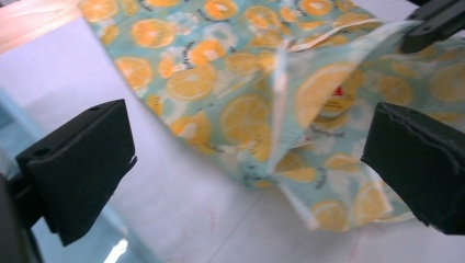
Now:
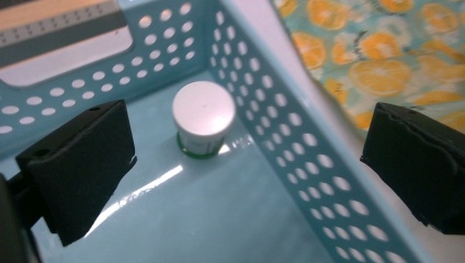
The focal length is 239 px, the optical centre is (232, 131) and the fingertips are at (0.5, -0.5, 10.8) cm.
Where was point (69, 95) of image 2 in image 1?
out of view
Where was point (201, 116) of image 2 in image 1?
out of view
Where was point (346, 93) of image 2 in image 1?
[162, 105]
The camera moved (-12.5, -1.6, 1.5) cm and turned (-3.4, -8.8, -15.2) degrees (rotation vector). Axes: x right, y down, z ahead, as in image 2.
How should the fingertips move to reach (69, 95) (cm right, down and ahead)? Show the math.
In image 1: out of view, so can't triangulate
Depth ≈ 17.7 cm
Right of the camera = (x − centre x) × depth / focal length = (69 − 232) × 17.7 / 239 = -12.1 cm
Down from the camera = (y − centre y) × depth / focal length = (95 − 131) × 17.7 / 239 = -2.7 cm
From the fingertips = (right, down, depth) − fingertips = (-12.1, -2.7, 17.7) − (0.5, -0.5, 10.8) = (-12.6, -2.2, 6.9) cm
Would closing now pinch that exact spot? no
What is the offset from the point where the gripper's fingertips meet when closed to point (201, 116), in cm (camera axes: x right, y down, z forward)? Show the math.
In image 1: out of view, so can't triangulate
Depth ≈ 15.2 cm
Right of the camera = (x − centre x) × depth / focal length = (201 − 232) × 15.2 / 239 = -2.0 cm
Down from the camera = (y − centre y) × depth / focal length = (116 − 131) × 15.2 / 239 = -1.0 cm
From the fingertips = (right, down, depth) − fingertips = (-2.0, -1.0, 15.2) − (0.5, -0.5, 10.8) = (-2.5, -0.5, 4.4) cm
Would closing now pinch that exact spot? no
